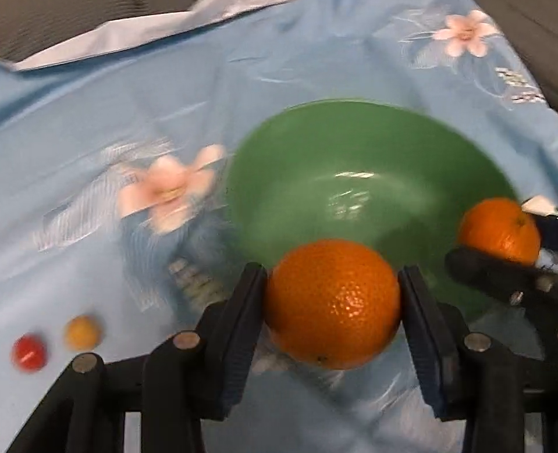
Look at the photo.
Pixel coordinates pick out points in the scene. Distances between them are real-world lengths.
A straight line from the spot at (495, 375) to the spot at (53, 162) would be 408mm long.
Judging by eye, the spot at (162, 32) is 453mm from the camera.
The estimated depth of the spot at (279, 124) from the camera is 271mm.
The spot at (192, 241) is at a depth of 256mm.
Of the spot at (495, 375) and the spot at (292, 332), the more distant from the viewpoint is the spot at (292, 332).
